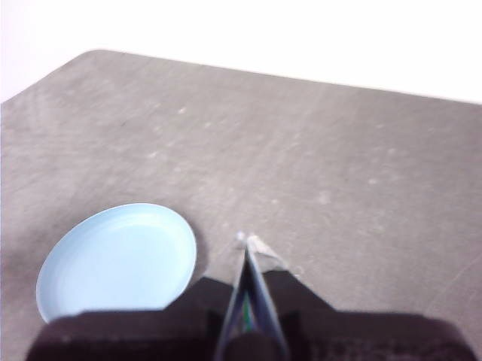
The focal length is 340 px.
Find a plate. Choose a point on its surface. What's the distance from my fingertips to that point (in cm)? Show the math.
Where the fingertips would meet: at (246, 245), depth ≈ 13.4 cm
Plate: at (117, 263), depth ≈ 46.1 cm
Forward = object depth − fingertip depth = 46.1 − 13.4 = 32.7 cm
Right of the fingertips ≈ -17.6 cm
Down from the fingertips ≈ 8.8 cm
Distance = √(forward² + right² + down²) = √(32.7² + (-17.6)² + 8.8²) = 38.2 cm
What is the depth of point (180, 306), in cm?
7.7
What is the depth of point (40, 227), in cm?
52.0
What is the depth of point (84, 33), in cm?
94.3
